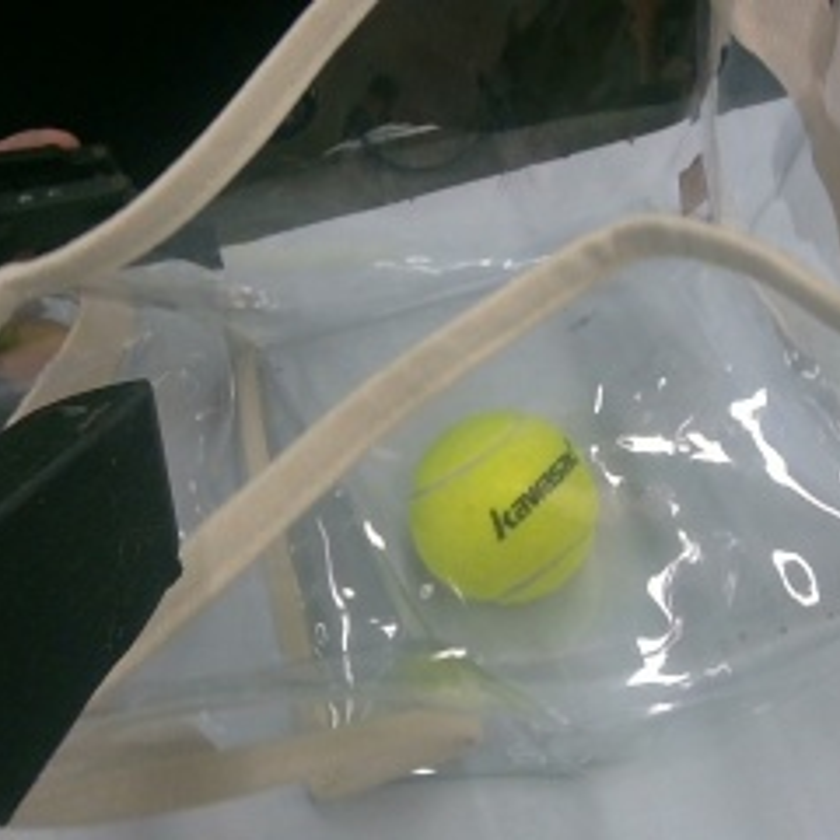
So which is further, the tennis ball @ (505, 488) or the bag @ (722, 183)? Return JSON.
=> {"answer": "bag"}
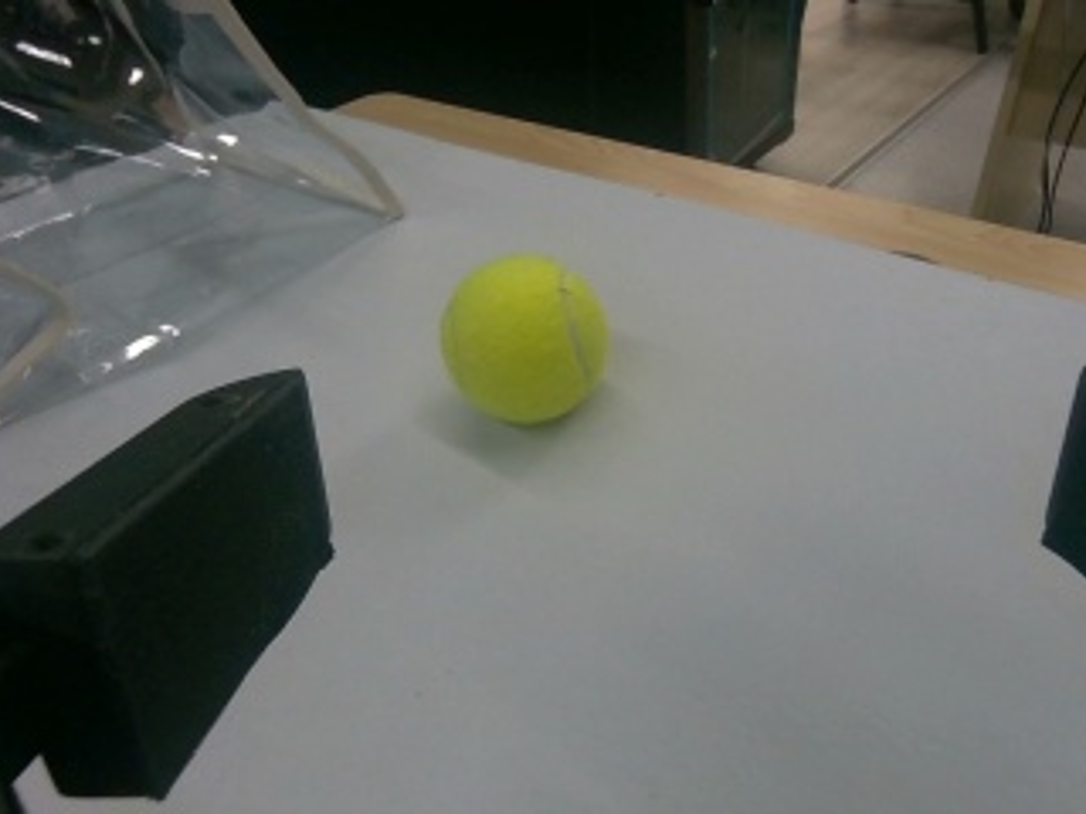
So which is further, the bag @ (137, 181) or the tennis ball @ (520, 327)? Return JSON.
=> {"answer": "bag"}
